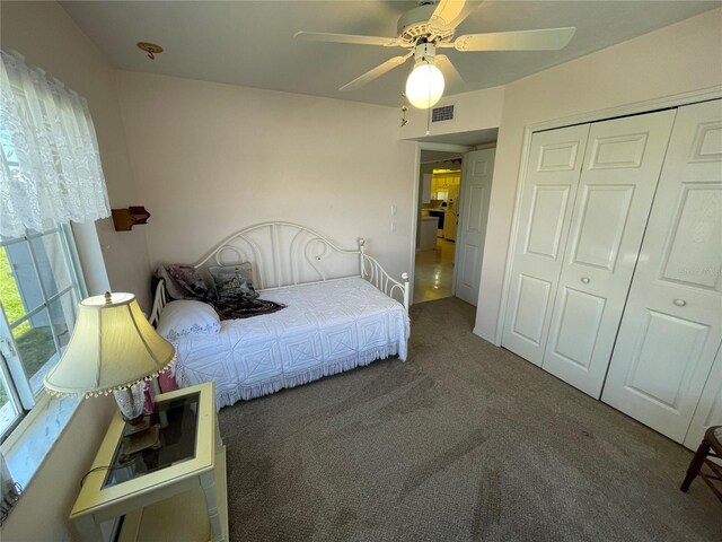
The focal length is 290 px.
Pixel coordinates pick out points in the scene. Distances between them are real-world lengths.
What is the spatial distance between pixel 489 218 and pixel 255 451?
265 centimetres

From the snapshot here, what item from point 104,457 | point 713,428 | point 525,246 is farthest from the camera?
point 525,246

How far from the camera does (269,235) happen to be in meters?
2.89

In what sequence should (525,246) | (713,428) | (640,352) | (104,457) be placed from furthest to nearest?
(525,246) → (640,352) → (713,428) → (104,457)

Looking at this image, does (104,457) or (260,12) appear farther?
(260,12)

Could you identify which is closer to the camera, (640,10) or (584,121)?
(640,10)

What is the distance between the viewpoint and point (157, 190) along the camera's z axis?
7.89 feet

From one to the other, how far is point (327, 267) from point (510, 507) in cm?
244

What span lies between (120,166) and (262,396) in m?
1.95

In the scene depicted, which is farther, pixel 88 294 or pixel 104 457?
pixel 88 294

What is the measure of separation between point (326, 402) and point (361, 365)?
0.45m

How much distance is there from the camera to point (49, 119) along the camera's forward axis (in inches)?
42.8

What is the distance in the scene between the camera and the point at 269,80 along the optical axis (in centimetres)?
237

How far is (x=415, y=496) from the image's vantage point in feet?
4.80

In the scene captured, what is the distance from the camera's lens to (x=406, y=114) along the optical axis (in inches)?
122

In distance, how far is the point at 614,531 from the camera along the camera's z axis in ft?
4.32

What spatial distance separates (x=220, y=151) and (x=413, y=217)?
2.16 m

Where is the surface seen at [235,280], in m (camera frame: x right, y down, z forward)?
(-1.14, 0.09, 2.61)

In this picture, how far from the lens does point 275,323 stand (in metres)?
2.15

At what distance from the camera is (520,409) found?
6.68ft

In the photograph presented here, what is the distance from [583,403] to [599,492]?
0.76 meters

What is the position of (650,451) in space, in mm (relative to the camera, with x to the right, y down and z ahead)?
(1737, 1080, 1722)

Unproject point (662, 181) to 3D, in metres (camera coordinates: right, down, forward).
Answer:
(1.76, -0.52, 1.67)
